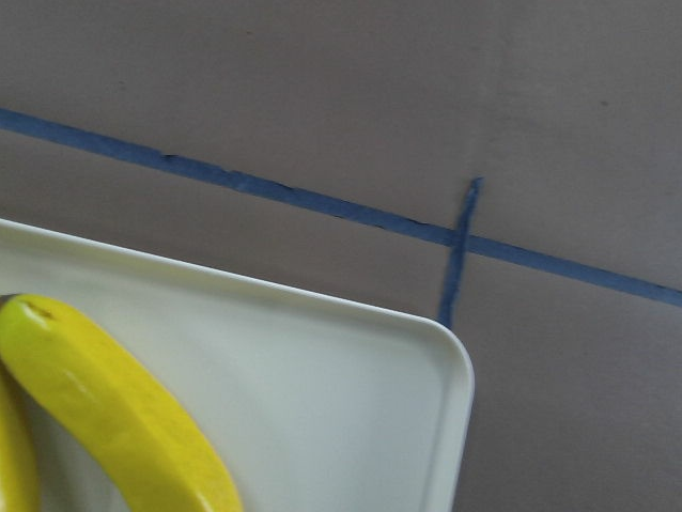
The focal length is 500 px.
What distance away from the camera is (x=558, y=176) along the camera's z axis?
0.936 feet

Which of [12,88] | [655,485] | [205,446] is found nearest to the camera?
[205,446]

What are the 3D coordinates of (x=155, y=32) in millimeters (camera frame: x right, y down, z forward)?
(-95, -114, 254)

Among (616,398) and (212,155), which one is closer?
(212,155)

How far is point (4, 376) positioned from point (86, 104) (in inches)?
5.15

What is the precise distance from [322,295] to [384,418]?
68 millimetres

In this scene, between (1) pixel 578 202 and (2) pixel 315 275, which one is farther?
(1) pixel 578 202

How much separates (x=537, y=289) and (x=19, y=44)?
29.2cm

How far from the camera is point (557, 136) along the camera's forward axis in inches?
11.38

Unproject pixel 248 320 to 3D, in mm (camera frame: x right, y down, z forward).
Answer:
(-45, 31, 240)

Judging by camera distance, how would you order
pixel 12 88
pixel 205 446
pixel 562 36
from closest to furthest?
1. pixel 205 446
2. pixel 12 88
3. pixel 562 36

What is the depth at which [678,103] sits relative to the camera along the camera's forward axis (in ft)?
1.013

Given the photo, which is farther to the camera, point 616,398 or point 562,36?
point 562,36

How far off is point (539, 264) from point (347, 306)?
114 millimetres

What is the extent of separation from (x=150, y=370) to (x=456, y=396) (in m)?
0.150

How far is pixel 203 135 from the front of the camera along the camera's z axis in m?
0.251

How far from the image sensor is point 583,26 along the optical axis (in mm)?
303

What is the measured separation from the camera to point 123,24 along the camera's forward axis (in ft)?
0.824

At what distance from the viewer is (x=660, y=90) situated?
0.307 metres

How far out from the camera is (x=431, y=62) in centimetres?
28.0

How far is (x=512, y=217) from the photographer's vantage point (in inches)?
10.89

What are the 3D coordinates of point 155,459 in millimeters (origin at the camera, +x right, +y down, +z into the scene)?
(-69, 76, 185)

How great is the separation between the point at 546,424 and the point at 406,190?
0.476 feet
